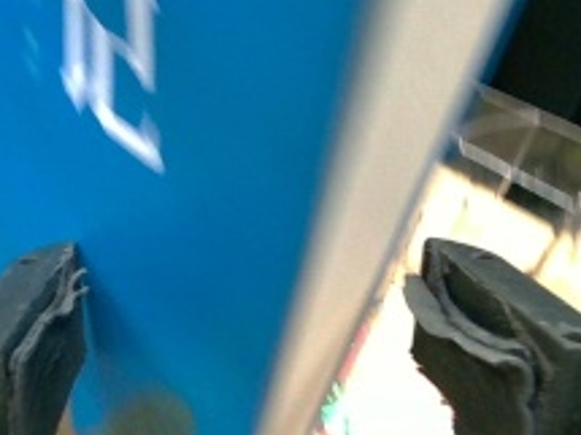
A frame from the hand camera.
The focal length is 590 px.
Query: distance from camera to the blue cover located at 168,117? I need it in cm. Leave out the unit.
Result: 8.2
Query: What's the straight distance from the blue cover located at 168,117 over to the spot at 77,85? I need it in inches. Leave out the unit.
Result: 0.9
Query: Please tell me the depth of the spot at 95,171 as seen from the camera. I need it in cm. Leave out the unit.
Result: 9.7
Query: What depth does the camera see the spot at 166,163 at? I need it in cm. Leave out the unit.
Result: 8.5
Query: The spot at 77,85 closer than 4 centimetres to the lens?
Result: nope
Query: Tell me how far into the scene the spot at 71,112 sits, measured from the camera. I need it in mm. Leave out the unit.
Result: 96
